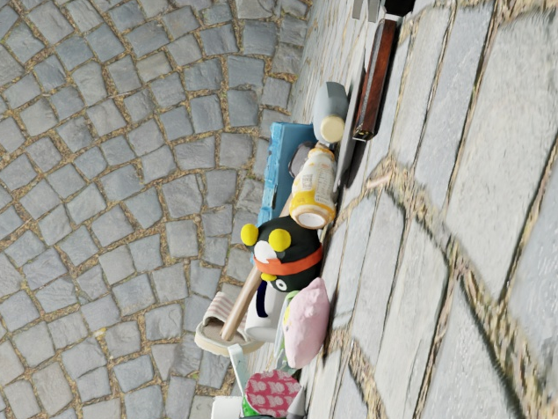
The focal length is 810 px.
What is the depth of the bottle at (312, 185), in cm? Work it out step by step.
Opposite edges: (319, 142), (318, 229)
Real size ≈ 11.6 cm
Apparent size = sqrt((319 - 318)^2 + (229 - 142)^2) = 87 px
Distance = focal length * real size / apparent size = 810 * 11.6 / 87 = 108.0 cm
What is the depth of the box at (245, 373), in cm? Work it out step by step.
Opposite edges: (239, 393), (294, 373)
Real size ≈ 8.5 cm
Apparent size = sqrt((294 - 239)^2 + (393 - 373)^2) = 59 px
Distance = focal length * real size / apparent size = 810 * 8.5 / 59 = 116.7 cm
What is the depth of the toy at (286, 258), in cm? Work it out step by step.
Opposite edges: (243, 243), (321, 243)
Real size ≈ 10.7 cm
Apparent size = 321 - 243 = 78 px
Distance = focal length * real size / apparent size = 810 * 10.7 / 78 = 111.1 cm
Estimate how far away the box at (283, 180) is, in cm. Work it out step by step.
Opposite edges: (288, 122), (274, 218)
Real size ≈ 15.6 cm
Apparent size = sqrt((288 - 274)^2 + (218 - 122)^2) = 97 px
Distance = focal length * real size / apparent size = 810 * 15.6 / 97 = 130.3 cm
